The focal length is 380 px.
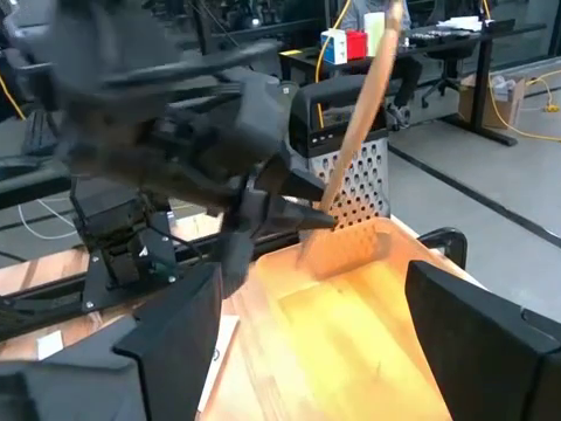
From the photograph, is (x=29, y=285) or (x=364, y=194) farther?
(x=29, y=285)

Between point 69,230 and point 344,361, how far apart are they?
2466mm

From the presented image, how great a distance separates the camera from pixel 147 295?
0.504 m

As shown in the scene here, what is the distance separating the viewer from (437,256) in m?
0.434

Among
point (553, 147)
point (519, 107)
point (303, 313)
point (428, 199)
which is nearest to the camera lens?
point (303, 313)

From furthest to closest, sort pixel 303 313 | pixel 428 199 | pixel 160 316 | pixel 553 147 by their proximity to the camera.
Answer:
1. pixel 553 147
2. pixel 428 199
3. pixel 303 313
4. pixel 160 316

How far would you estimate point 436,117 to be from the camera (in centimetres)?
332.4

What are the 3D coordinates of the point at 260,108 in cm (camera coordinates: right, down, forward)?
(-1.3, -6.7, 24.8)

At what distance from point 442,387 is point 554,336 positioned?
0.033m

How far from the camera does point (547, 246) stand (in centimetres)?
170.4

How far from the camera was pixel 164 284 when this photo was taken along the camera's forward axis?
1.676 feet

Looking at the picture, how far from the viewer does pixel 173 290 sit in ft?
0.282

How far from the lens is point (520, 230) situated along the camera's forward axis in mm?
1832

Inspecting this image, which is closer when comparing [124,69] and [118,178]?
[124,69]

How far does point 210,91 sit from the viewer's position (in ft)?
0.812

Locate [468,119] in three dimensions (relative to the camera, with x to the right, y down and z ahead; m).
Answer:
(1.544, -0.744, 3.076)

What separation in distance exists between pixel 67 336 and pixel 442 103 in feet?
12.227

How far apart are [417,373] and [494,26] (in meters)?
2.748

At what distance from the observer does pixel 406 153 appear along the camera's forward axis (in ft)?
9.134

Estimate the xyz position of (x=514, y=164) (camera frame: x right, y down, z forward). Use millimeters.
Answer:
(1532, -301, 2435)

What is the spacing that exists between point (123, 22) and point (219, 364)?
1.103ft

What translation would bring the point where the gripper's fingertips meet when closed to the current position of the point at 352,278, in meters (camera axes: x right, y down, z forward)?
(0.085, 0.073, 0.396)

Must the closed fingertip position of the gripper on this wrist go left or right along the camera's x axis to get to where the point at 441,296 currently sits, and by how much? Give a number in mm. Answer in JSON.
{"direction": "right", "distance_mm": 25}

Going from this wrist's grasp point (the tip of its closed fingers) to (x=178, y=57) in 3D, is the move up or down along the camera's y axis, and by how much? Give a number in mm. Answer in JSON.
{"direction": "up", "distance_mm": 104}

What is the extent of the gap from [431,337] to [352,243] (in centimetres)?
41.4

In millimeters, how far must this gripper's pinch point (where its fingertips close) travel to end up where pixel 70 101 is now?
173

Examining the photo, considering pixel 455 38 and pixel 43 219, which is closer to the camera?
pixel 455 38
